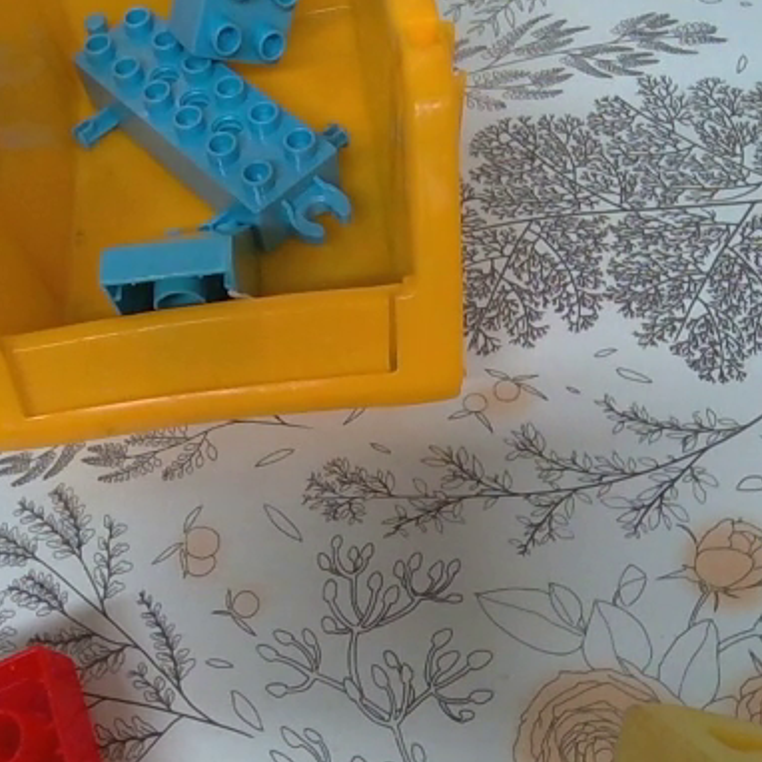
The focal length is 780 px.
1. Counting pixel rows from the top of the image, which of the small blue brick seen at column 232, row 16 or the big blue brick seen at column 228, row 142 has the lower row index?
The small blue brick
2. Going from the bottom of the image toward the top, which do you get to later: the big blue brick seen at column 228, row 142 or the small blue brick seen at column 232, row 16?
The small blue brick
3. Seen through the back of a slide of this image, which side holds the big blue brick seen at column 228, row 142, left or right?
Right
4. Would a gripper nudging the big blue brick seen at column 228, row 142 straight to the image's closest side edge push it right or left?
Left
